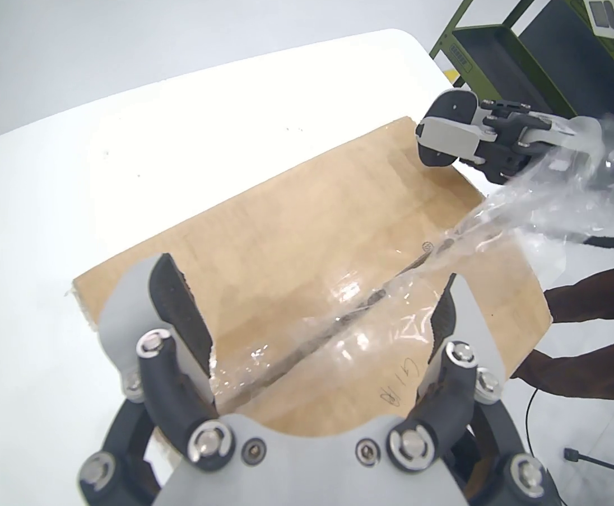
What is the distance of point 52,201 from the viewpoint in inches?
12.86

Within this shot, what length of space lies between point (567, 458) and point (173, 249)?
168.5 cm

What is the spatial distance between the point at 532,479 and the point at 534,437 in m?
1.460

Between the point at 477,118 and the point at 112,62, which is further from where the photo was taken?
the point at 112,62

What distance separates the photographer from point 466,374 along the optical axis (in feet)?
0.245

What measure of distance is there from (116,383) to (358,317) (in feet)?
0.937

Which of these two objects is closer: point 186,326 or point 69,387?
point 186,326

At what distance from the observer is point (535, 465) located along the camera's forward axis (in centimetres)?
5.8

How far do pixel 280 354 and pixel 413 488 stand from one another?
0.437ft

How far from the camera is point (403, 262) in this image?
8.23 inches

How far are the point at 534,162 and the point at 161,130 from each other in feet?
1.427

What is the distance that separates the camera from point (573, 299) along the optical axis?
760 millimetres

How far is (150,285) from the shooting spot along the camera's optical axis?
0.084 m

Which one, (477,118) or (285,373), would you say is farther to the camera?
(477,118)

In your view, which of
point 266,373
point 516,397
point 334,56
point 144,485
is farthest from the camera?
point 516,397

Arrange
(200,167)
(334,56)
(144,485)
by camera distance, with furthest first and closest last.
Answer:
(334,56) → (200,167) → (144,485)

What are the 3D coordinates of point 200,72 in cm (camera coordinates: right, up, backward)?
(-16.9, 28.7, -42.6)

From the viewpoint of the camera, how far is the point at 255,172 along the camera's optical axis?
394 millimetres

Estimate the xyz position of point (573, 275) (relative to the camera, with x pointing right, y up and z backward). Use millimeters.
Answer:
(1411, -116, -1303)

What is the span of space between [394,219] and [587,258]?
1.882 meters

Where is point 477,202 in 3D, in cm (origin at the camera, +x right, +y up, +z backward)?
(15.5, 4.6, -23.9)

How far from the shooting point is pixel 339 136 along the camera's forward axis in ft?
1.461

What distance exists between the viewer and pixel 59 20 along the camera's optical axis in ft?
3.691
